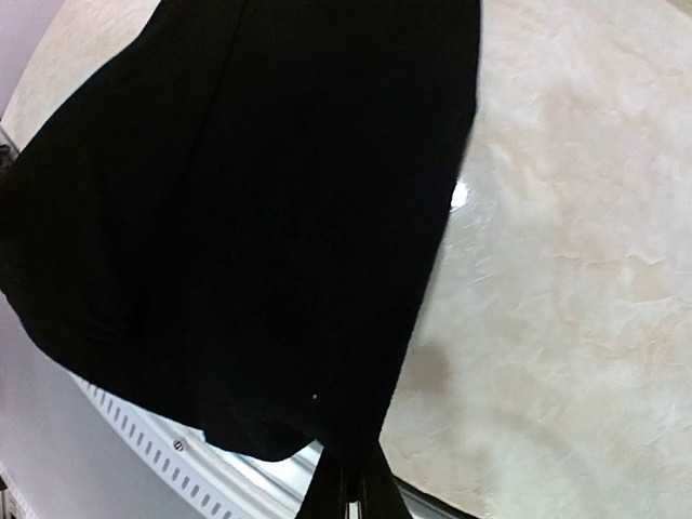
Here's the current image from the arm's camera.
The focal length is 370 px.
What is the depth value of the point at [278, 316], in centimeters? approx. 23.7 cm
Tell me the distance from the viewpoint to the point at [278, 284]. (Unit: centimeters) approx. 23.8 cm
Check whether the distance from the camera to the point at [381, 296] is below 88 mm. no
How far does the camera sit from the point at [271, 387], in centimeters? approx. 23.6 cm
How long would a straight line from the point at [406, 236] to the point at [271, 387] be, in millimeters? approx. 133 mm
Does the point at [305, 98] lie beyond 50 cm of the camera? no
